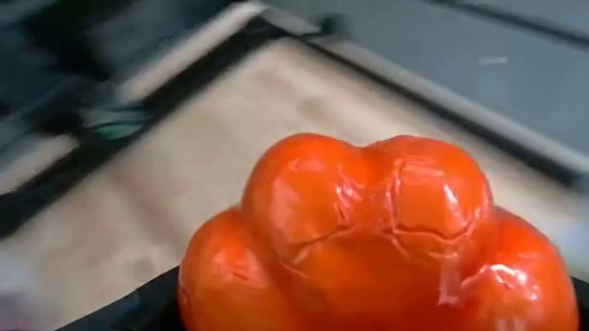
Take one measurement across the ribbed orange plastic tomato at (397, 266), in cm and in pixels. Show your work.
Physical size ≈ 7.4 cm
Edge pixels: (181, 266), (563, 266)
Apparent size = 563 - 181 = 382 px
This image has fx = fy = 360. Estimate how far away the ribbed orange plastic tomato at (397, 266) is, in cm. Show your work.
Depth = focal length * physical size / apparent size = 360 * 7.4 / 382 = 7.0 cm
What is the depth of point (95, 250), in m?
0.490
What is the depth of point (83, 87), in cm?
63.7
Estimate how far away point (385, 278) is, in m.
0.064
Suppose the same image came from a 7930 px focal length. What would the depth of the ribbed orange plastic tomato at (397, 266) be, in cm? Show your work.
Depth = focal length * physical size / apparent size = 7930 * 7.4 / 382 = 153.6 cm
